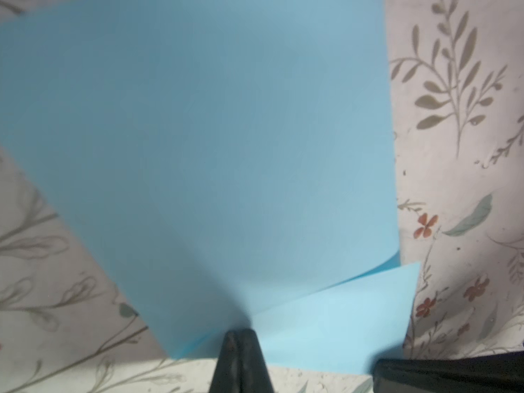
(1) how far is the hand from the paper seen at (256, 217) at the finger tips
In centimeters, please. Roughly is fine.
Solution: 5
